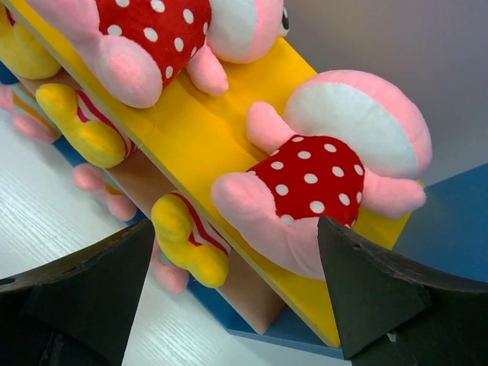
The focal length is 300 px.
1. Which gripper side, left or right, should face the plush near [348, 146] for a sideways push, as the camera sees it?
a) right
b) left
a
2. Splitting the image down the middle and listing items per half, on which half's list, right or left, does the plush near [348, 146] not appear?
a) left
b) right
a
